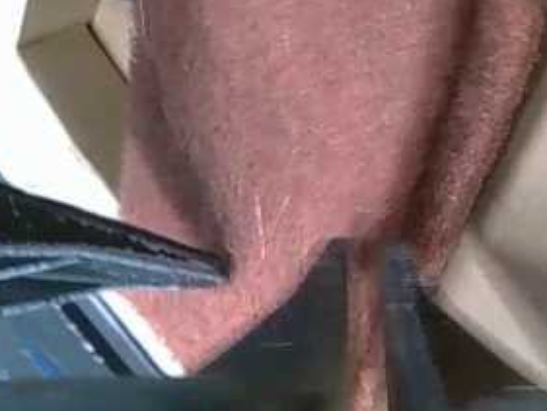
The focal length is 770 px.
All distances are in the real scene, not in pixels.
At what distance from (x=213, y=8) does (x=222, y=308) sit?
0.244 feet

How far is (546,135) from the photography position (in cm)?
14.1

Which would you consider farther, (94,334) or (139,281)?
(94,334)

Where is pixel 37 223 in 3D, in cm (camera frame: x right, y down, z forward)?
(-4.8, 0.3, 16.3)

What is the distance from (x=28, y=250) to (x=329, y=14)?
77 millimetres

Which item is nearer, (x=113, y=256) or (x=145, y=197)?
(x=113, y=256)

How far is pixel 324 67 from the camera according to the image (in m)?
0.152

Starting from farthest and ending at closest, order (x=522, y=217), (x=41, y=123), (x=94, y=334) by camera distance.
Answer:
(x=94, y=334), (x=41, y=123), (x=522, y=217)

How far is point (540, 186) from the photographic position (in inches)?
5.74

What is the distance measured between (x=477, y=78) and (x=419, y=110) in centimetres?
1.2

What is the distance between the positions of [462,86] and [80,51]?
19.4cm

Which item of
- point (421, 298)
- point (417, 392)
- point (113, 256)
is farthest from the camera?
point (113, 256)

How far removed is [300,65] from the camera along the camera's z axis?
15.7 cm

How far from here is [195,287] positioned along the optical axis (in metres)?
0.206

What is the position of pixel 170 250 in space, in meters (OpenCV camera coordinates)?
(-0.023, 0.010, 0.183)

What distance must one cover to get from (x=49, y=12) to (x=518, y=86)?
202 millimetres

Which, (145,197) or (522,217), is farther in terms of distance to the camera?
(145,197)

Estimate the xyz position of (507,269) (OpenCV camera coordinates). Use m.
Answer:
(0.049, 0.014, 0.158)

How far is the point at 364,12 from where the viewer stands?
141 millimetres

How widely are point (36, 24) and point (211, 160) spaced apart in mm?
133

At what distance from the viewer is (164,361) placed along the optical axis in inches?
14.76

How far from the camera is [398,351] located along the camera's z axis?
0.090 meters

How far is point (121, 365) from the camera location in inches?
16.21
